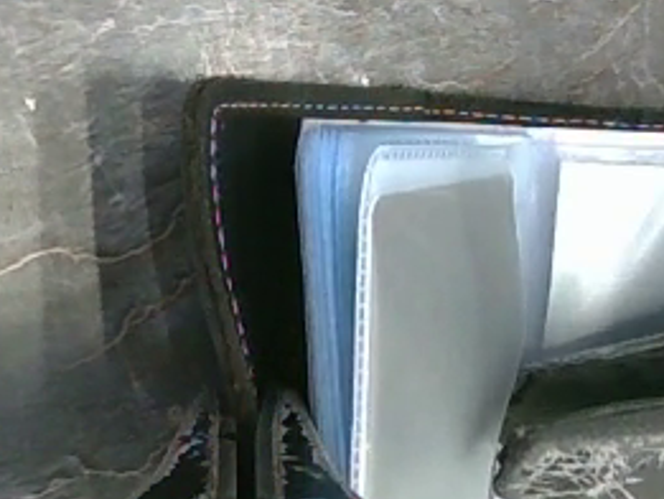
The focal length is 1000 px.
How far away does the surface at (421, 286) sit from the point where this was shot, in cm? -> 14.6 centimetres.
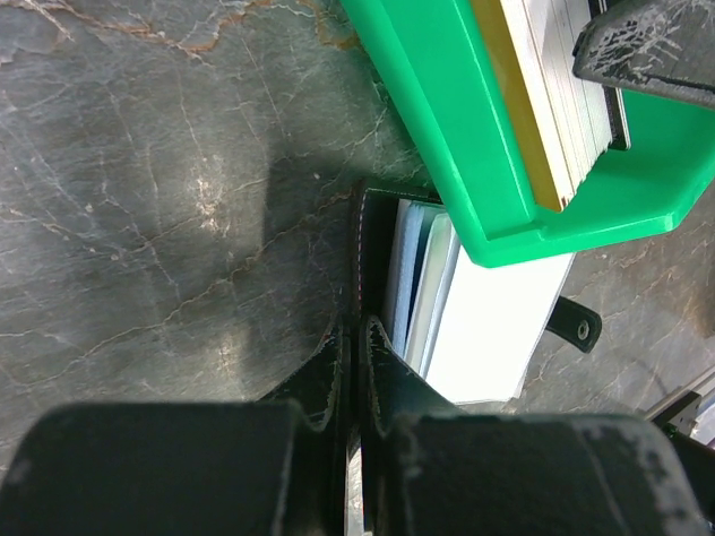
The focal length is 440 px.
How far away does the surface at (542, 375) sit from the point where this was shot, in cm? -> 28.5 centimetres.
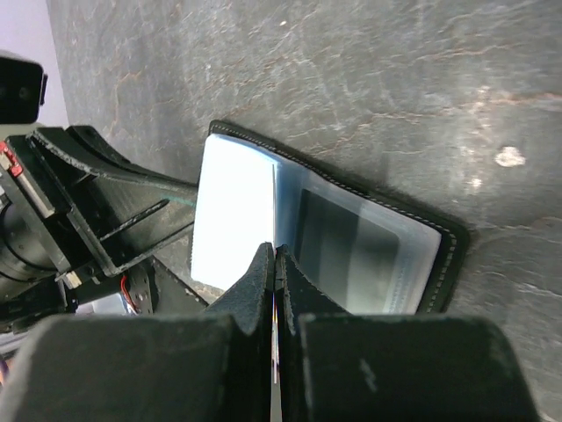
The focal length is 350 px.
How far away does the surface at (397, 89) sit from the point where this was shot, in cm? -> 12.4 centimetres.
